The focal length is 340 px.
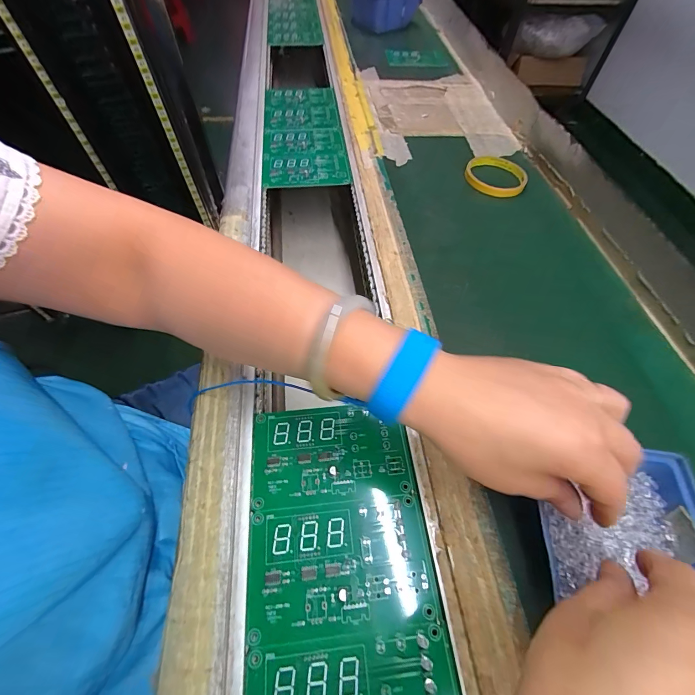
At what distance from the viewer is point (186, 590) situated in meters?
0.214

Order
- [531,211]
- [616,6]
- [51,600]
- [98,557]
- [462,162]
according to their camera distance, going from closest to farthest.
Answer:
[51,600], [98,557], [531,211], [462,162], [616,6]

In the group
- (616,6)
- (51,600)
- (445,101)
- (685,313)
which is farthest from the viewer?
(616,6)

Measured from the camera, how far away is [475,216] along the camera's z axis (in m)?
0.430

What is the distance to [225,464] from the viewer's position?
256 mm

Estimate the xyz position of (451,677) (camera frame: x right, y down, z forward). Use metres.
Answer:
(0.061, 0.195, 0.203)

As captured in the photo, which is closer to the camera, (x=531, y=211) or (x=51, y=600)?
(x=51, y=600)

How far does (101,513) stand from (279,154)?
506 mm

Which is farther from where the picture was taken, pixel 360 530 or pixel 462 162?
pixel 462 162

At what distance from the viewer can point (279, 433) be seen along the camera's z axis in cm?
28.0

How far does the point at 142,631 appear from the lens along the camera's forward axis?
285mm

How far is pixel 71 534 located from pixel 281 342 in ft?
0.546

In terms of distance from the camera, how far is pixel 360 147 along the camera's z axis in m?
0.503

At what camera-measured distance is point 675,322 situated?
33.5 cm

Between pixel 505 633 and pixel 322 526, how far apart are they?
0.419ft

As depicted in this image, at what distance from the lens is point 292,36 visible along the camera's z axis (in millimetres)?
811

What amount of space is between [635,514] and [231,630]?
0.890ft

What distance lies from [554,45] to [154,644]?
296.5 centimetres

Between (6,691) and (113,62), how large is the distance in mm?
1087

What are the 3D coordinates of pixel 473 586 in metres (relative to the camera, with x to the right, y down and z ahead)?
(0.080, 0.153, 0.220)

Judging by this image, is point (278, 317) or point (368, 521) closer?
point (278, 317)

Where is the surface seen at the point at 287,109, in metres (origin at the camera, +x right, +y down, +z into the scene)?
(-0.106, -0.422, 0.596)

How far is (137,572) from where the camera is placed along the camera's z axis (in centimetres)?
25.3
